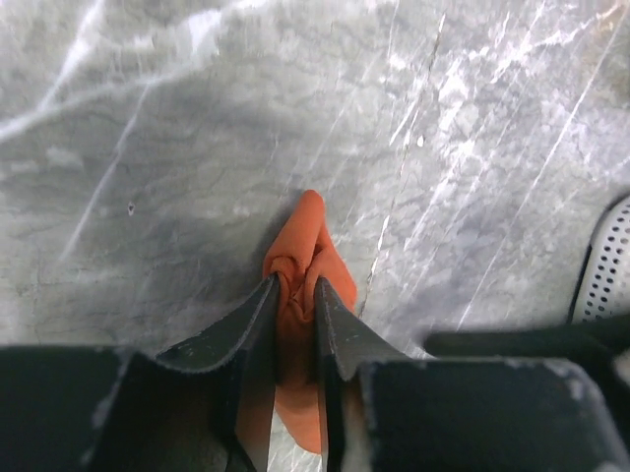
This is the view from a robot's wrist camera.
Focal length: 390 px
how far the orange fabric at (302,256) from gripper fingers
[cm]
About 1.4 cm from the orange fabric at (302,256).

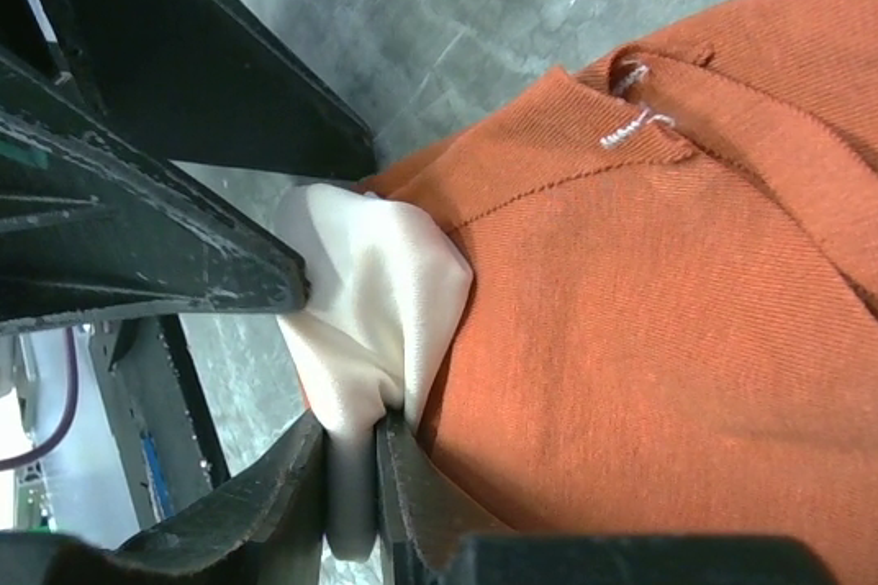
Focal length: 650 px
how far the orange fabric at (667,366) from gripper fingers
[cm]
About 7.6 cm from the orange fabric at (667,366).

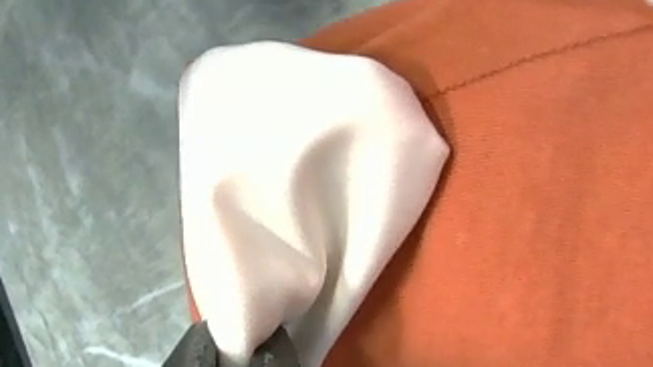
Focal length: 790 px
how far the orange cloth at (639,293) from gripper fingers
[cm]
About 7.0 cm from the orange cloth at (639,293).

